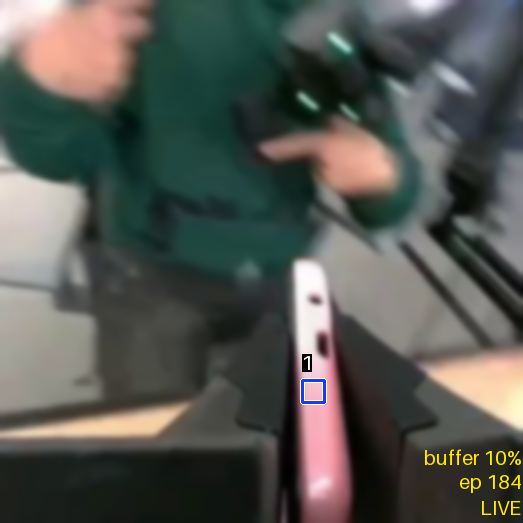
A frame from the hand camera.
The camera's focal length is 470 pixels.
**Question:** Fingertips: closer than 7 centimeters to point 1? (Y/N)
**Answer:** Y

